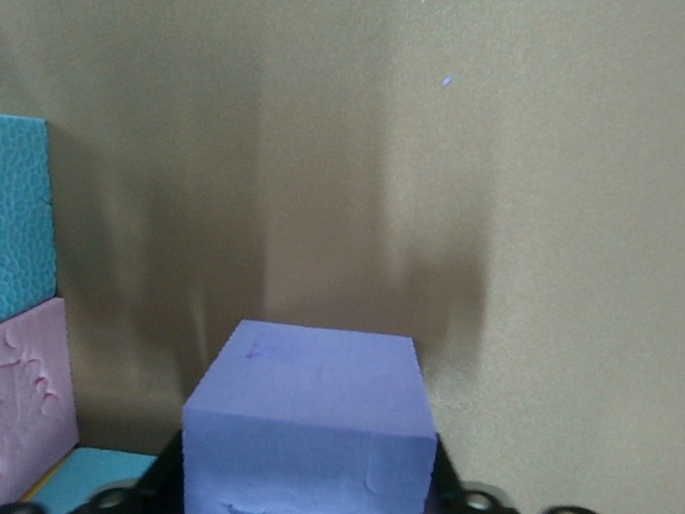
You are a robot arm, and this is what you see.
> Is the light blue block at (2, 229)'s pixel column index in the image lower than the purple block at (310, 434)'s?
Yes
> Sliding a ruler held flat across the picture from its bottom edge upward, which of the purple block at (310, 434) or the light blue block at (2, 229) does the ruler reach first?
The purple block
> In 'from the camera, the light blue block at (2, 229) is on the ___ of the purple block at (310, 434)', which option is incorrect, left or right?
Right
